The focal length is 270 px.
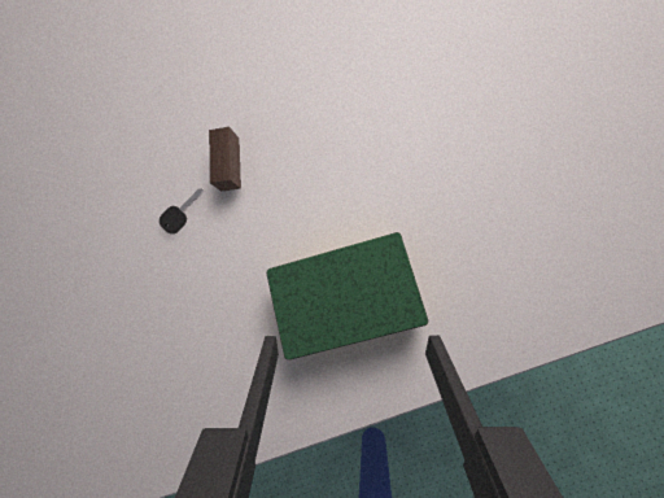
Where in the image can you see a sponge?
(345, 296)

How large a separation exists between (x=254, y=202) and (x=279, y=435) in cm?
21.3

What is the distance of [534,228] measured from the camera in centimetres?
23.5

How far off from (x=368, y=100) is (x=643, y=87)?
0.791 feet

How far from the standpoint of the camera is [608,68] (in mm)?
249

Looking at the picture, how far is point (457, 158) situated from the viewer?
0.834 ft

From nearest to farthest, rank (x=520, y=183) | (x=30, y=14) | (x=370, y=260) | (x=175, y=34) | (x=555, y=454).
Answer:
(x=370, y=260) < (x=520, y=183) < (x=175, y=34) < (x=30, y=14) < (x=555, y=454)

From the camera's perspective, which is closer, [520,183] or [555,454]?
[520,183]

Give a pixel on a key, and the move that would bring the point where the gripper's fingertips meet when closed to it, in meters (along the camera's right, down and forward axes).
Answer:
(177, 214), offset (-0.170, -0.088, 0.128)

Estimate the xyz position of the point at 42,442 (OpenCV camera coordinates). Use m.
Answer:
(-0.279, 0.187, 0.264)

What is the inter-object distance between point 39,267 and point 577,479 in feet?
5.019

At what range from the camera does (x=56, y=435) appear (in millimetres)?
263

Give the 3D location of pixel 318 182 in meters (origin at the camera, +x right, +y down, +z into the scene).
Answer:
(-0.013, -0.066, 0.269)

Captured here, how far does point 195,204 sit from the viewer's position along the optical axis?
0.283 metres

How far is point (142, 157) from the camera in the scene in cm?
30.1

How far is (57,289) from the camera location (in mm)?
289

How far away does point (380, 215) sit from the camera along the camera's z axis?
0.255 metres

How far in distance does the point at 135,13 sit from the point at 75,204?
0.808ft

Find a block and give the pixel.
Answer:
(225, 158)

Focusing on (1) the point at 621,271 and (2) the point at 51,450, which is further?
(2) the point at 51,450
